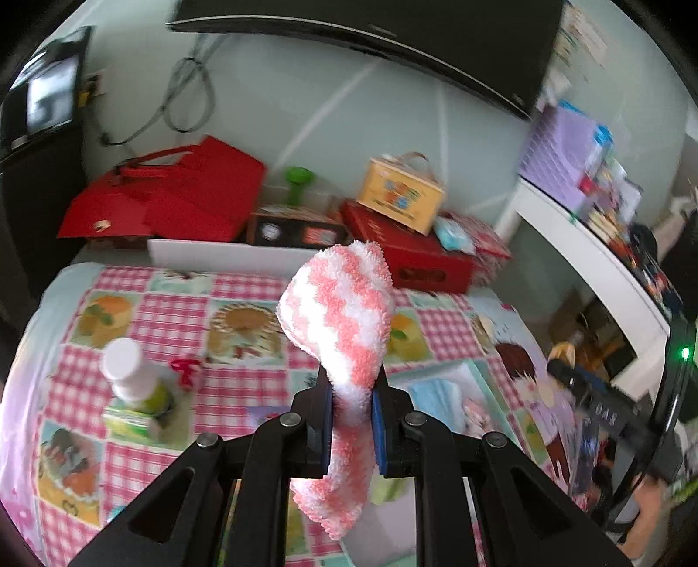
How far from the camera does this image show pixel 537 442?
33.4 centimetres

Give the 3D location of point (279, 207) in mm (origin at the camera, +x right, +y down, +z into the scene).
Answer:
(-176, -240, 651)

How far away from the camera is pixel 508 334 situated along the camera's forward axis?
1.730ft

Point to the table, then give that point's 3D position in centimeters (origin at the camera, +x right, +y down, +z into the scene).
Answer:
(244,392), at (-13.0, 11.6, 30.4)

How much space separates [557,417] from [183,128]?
109.5cm

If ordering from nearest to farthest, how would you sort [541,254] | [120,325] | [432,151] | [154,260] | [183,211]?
[120,325], [183,211], [154,260], [432,151], [541,254]

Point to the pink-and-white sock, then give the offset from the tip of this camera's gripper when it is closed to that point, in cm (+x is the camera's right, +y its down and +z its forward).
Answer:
[344, 331], offset (-0.1, -2.3, -2.8)

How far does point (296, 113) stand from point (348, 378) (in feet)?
2.245

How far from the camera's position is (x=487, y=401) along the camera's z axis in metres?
0.365

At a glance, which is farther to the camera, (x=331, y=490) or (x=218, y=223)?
(x=218, y=223)

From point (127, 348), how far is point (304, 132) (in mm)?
632

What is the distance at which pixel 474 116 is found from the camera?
23.21 inches

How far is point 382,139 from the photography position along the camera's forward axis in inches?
24.91

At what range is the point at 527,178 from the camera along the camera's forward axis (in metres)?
0.667

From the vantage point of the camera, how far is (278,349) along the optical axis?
1.193 feet

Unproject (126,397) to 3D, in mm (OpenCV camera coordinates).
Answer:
(-225, 99, 189)

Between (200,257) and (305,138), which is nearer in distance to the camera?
(200,257)

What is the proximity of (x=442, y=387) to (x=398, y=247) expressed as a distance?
1.092ft

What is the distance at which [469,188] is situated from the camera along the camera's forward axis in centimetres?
77.0
